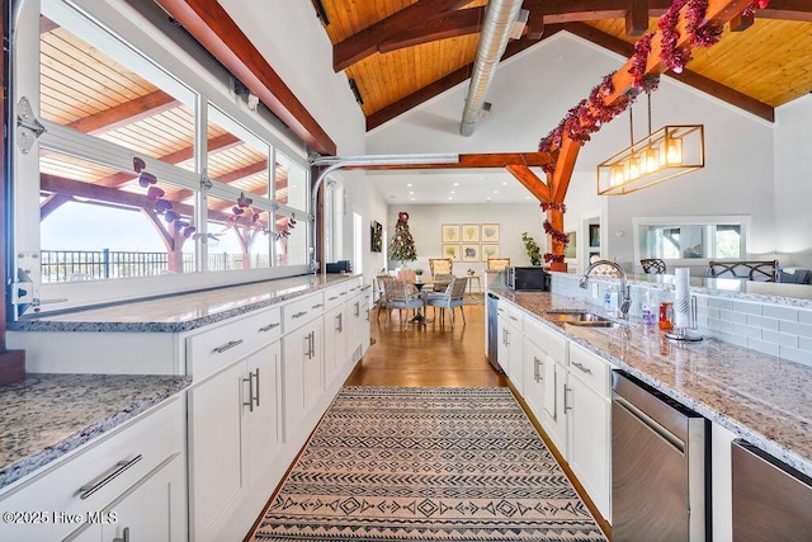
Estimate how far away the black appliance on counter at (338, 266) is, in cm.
425.0
